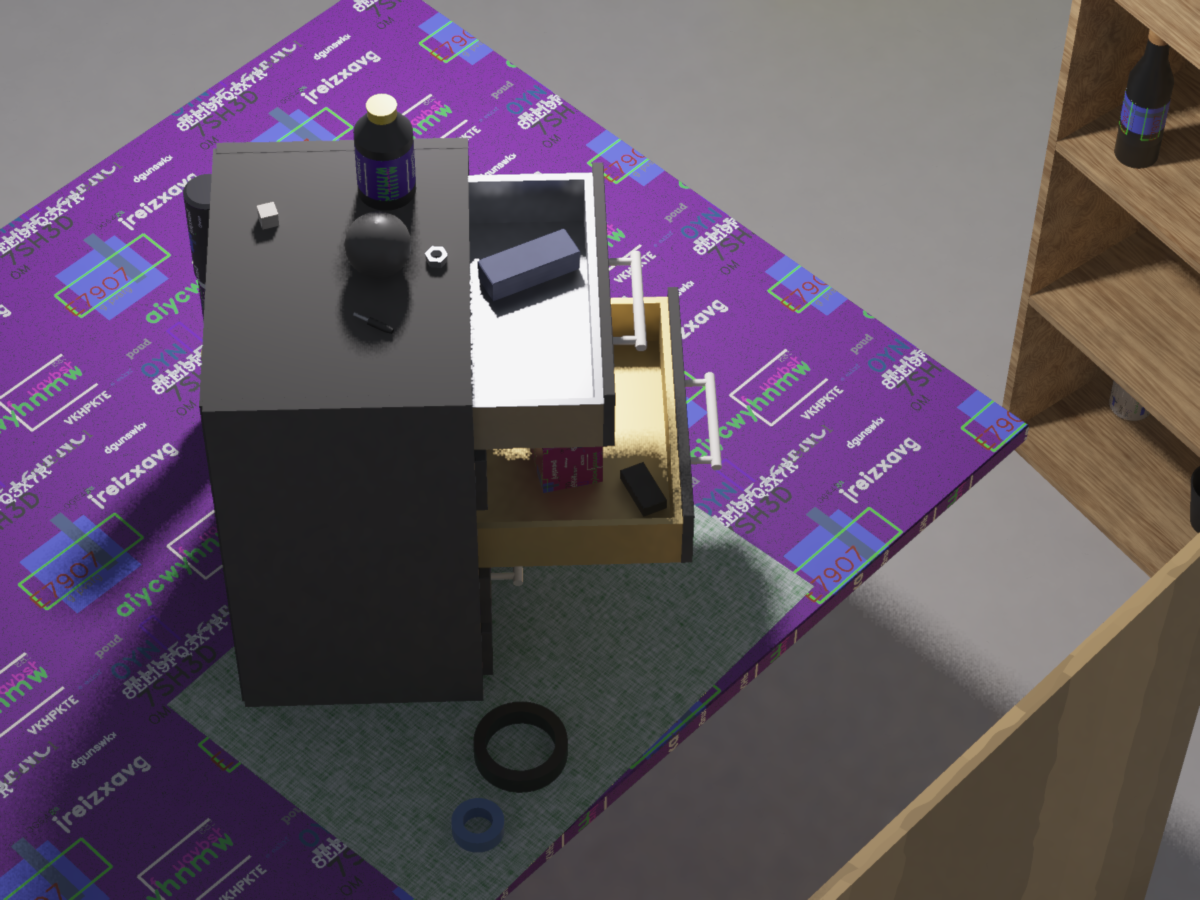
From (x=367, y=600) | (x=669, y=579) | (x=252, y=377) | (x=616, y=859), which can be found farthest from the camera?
(x=616, y=859)

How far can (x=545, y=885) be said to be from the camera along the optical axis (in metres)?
4.22

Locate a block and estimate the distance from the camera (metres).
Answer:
(268, 215), 3.150 metres

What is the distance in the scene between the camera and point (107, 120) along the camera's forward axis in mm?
5114

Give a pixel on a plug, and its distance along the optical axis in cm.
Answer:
(375, 323), 307.4 cm

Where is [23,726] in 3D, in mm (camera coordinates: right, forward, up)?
(-631, 3396, -303)

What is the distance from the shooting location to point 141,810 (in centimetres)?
333.0

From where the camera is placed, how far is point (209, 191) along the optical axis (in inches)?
132.41

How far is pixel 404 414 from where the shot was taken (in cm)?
302.7

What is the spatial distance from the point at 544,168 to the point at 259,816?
1.00 metres

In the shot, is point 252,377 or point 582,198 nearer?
point 252,377

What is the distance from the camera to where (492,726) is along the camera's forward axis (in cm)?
337.8

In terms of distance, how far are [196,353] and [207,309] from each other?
25.36 inches

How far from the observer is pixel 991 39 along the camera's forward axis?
5250 mm

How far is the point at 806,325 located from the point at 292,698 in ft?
2.66

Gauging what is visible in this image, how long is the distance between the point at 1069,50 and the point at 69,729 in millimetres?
1607

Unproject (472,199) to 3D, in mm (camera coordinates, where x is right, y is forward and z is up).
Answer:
(-134, 3271, 264)

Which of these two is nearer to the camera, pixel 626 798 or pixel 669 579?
pixel 669 579

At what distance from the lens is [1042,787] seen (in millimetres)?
3464
